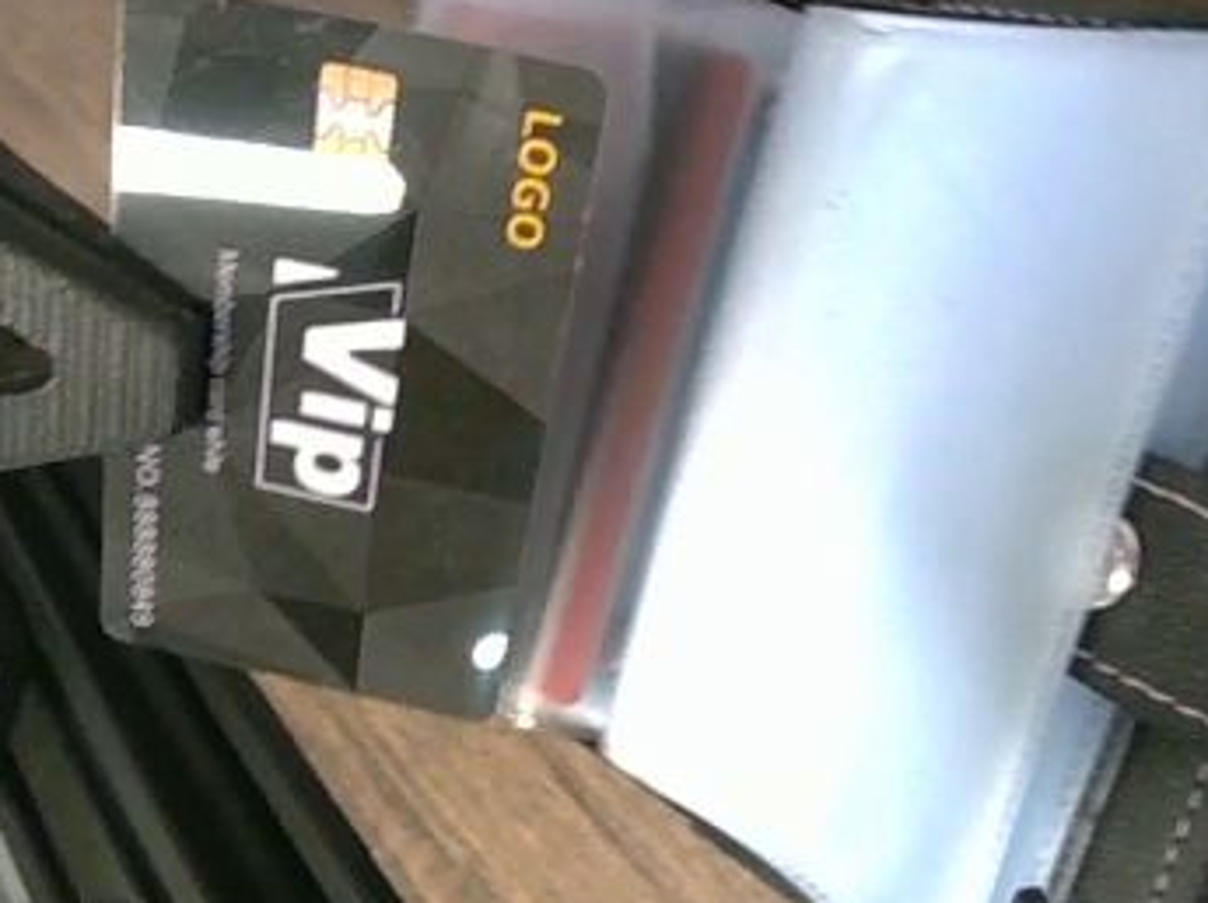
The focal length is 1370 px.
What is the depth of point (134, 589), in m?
0.18
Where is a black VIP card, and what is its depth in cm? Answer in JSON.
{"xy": [369, 190], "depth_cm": 15.0}
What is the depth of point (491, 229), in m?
0.15
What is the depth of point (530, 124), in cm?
14.6
